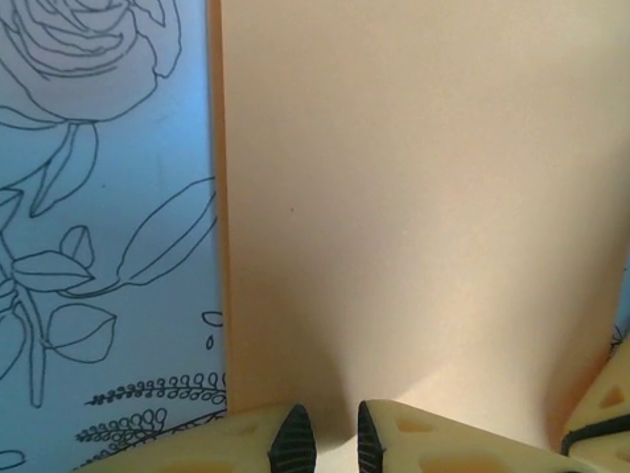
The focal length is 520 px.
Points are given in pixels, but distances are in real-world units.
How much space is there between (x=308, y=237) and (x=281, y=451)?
0.033m

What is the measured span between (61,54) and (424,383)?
0.279ft

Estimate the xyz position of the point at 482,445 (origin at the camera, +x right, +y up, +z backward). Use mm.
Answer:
(23, -29, -70)

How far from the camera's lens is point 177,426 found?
8.2 centimetres

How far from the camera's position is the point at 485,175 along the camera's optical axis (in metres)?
0.098

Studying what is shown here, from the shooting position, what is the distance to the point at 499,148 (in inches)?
3.84

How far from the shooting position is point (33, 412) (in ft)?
0.236

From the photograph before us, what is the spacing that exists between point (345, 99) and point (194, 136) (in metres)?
0.025

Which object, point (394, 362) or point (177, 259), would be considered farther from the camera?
point (394, 362)

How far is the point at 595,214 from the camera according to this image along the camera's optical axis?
0.377 feet

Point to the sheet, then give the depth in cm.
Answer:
(445, 155), 9.2 cm

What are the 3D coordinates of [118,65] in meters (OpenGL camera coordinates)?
(-0.026, 0.022, -0.066)

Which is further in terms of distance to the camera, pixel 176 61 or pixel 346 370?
pixel 346 370

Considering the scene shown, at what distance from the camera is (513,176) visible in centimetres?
10.1

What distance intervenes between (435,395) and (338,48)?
7.1cm

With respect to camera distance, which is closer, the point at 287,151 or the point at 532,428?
the point at 287,151

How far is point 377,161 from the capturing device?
8.6 cm

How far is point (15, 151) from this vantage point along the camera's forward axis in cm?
6.4
